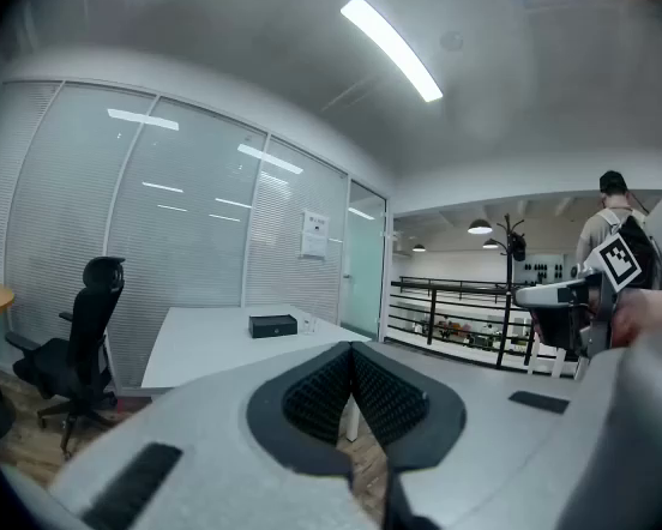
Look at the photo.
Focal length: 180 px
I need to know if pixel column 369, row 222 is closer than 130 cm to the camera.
No.
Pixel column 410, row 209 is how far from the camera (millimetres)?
2739 mm.
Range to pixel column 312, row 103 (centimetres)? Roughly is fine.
178 cm.
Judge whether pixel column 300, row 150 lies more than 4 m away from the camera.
No.
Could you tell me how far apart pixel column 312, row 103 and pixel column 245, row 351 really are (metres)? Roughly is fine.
2.61 m.
